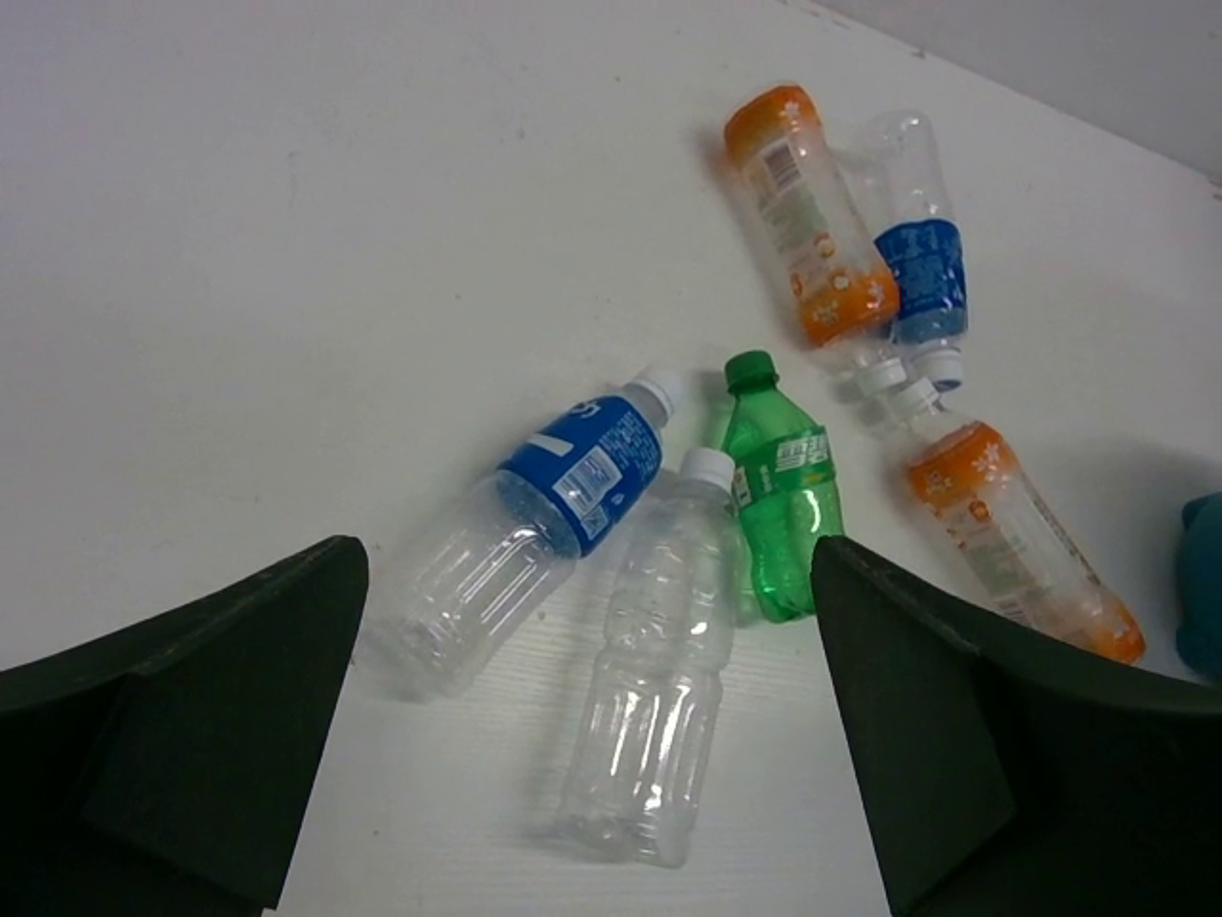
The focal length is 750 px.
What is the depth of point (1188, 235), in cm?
71.8
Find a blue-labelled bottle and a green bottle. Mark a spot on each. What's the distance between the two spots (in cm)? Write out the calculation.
Blue-labelled bottle: at (447, 600), depth ≈ 37.1 cm
Green bottle: at (787, 495), depth ≈ 40.8 cm
Gap across the image ≈ 18.4 cm
Depth gap = 40.8 - 37.1 = 3.7 cm
Total distance = sqrt(gap across the image^2 + depth gap^2) = sqrt(18.4^2 + 3.7^2) = 18.8 cm
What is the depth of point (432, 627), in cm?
36.5
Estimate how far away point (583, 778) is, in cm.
36.5
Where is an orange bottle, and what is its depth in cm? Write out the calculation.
Location: (961, 469)
Opposite edges: (968, 561), (1045, 504)
Apparent size = sqrt((1045 - 968)^2 + (561 - 504)^2) = 96 px
True size ≈ 5.7 cm
Depth = focal length * true size / apparent size = 750 * 5.7 / 96 = 44.5 cm
